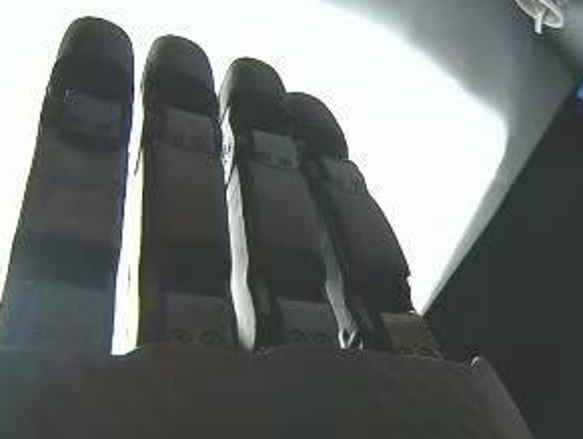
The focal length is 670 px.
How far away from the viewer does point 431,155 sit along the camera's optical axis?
62.9 centimetres

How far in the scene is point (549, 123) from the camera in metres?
0.66

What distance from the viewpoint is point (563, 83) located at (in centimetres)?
64.8

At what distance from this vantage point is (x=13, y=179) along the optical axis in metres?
0.52

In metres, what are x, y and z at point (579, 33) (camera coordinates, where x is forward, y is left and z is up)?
(0.547, -0.237, 0.156)

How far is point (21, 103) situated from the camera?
0.51 metres

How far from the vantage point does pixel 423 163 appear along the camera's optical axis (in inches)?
24.89

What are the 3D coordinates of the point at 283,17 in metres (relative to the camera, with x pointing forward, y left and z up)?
(0.534, 0.003, 0.148)

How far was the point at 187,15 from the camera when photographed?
51.7 cm

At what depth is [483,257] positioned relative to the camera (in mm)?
679

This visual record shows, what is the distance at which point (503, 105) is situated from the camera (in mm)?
631
